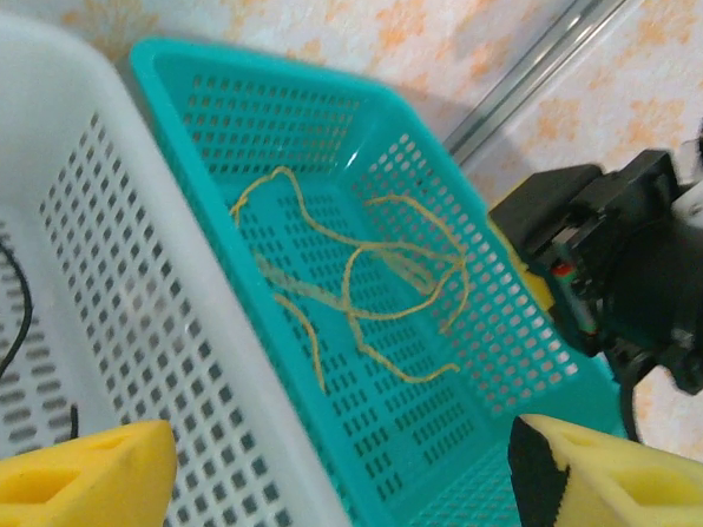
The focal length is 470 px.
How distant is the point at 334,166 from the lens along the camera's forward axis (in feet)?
1.503

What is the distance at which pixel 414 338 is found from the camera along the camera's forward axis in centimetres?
40.8

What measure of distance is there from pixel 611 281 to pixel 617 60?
1.253 ft

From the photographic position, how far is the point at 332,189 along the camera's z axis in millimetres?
466

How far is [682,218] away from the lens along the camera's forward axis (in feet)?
0.668

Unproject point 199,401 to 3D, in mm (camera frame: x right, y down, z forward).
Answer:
(-64, 58, 193)

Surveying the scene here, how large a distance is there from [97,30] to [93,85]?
2.65 inches

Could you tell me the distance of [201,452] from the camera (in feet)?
0.632

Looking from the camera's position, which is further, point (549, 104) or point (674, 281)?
point (549, 104)

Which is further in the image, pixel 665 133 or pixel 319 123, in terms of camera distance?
pixel 665 133

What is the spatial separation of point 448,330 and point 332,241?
0.428ft

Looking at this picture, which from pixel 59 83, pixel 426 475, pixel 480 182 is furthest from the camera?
pixel 480 182

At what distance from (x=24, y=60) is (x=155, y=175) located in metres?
0.093

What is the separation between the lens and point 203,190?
22.4cm

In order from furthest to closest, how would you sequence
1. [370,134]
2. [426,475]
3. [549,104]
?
[549,104] > [370,134] > [426,475]

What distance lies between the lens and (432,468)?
1.100 feet

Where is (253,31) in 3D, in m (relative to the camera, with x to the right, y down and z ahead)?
(-0.069, -0.163, 0.324)

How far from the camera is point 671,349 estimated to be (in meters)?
0.182

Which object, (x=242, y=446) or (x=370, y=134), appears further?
(x=370, y=134)

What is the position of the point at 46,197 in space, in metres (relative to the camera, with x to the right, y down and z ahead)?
(-0.172, -0.037, 0.254)

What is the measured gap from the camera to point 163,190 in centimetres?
20.9

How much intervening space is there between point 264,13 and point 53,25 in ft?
0.427

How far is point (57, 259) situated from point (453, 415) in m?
0.306
